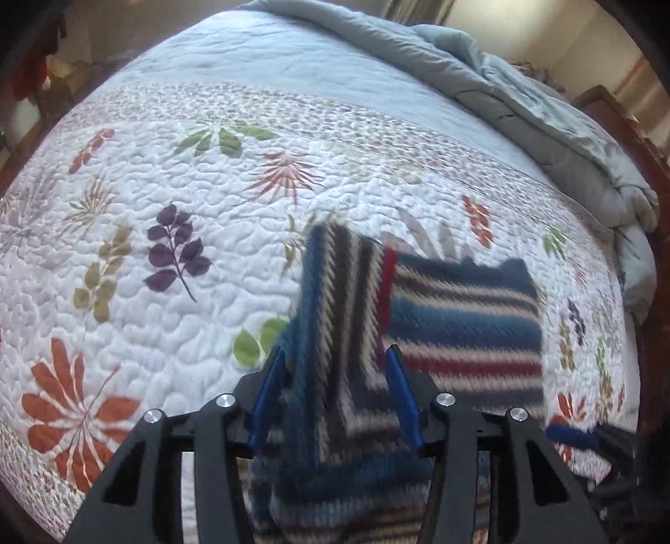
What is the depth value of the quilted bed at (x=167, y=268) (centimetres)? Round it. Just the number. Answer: 19
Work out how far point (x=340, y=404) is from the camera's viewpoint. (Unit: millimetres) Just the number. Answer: 123
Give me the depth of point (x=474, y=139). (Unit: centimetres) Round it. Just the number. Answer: 47
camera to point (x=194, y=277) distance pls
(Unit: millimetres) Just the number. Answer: 199
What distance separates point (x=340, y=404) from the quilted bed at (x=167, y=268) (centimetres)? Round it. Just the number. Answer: 18
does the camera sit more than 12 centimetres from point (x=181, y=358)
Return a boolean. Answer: true
